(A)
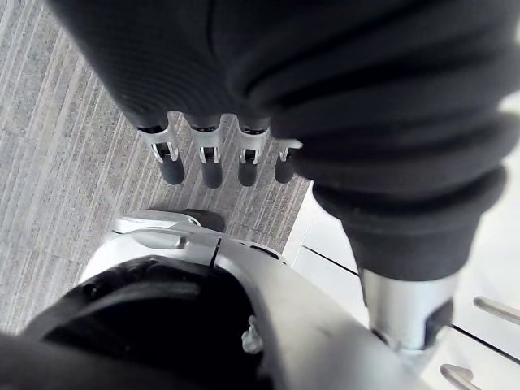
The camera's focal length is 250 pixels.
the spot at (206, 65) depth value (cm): 6.6
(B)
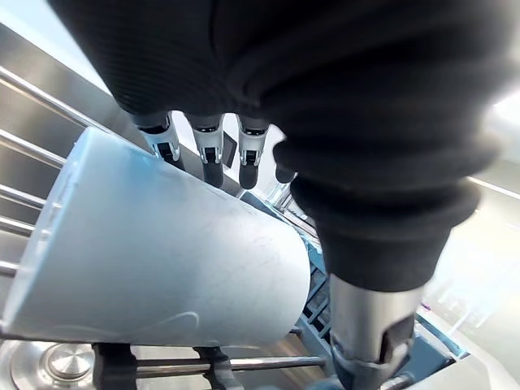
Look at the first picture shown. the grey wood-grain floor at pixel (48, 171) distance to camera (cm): 50.1
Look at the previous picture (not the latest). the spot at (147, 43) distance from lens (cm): 6.1
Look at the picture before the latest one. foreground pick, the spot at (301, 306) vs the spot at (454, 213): spot at (454, 213)
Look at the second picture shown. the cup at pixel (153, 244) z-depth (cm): 8.6
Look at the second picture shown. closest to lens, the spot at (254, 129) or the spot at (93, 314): spot at (93, 314)
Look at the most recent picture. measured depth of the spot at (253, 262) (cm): 11.4
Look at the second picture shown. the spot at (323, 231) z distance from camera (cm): 6.8
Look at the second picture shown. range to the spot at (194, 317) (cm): 10.3
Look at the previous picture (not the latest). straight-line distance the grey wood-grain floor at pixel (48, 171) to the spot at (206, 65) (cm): 61.1
